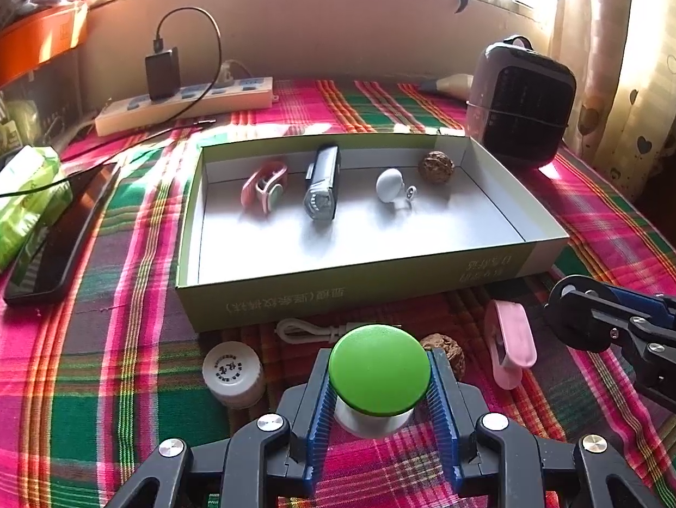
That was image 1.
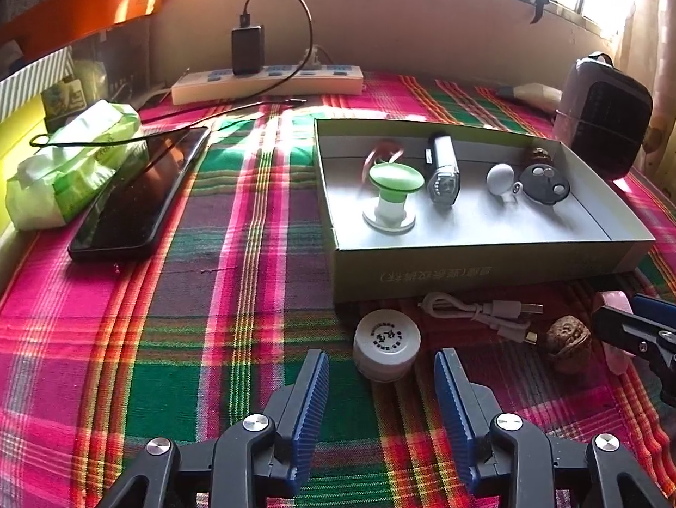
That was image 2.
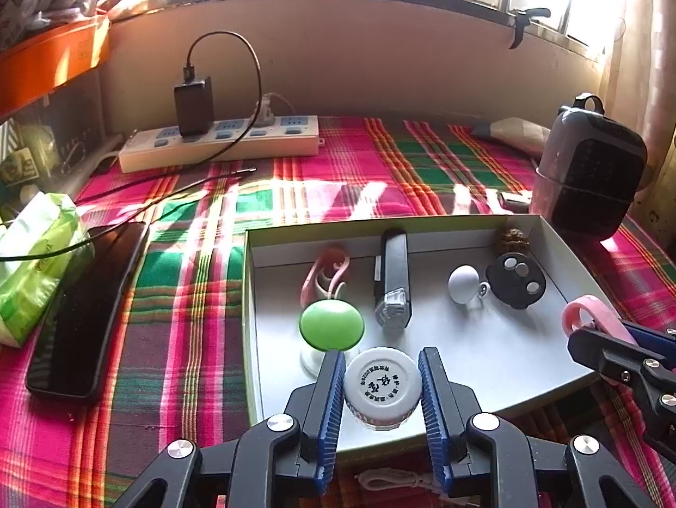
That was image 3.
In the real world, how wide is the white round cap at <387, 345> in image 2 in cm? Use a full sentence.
The true width of the white round cap at <387, 345> in image 2 is 2.7 cm.
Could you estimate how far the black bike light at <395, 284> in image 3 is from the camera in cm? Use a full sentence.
From where the picture was taken, the black bike light at <395, 284> in image 3 is about 20.2 cm away.
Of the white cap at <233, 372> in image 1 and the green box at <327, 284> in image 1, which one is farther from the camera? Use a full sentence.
Depth comparison of the green box at <327, 284> in image 1 and the white cap at <233, 372> in image 1: the farther is the green box.
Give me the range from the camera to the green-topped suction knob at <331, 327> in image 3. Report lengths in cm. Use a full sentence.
The distance between the lens and the green-topped suction knob at <331, 327> in image 3 is 16.9 cm.
